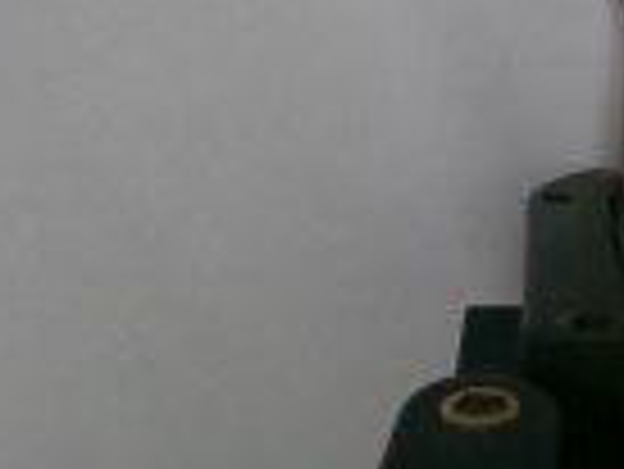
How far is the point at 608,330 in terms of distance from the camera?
68 millimetres

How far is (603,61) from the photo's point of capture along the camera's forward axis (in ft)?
0.32

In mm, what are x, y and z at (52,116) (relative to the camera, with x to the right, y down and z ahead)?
(-26, -13, 112)

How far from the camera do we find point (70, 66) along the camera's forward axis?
11.0cm

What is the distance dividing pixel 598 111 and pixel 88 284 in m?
0.06

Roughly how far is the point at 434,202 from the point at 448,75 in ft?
0.04

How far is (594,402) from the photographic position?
7.0cm

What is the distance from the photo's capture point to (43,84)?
111 millimetres

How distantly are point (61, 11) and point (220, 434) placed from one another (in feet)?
0.16

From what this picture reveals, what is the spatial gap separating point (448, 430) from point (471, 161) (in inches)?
1.70

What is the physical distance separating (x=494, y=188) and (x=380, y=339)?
0.068 feet

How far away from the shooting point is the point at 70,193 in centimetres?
11.3

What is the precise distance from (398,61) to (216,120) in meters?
0.02

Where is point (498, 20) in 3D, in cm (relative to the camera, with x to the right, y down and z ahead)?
(1.9, -2.2, 10.0)

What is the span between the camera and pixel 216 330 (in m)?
0.11

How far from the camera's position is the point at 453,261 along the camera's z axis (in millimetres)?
106

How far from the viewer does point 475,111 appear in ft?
0.34

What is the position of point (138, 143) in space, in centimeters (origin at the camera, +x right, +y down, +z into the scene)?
(-1.7, -1.0, 11.1)
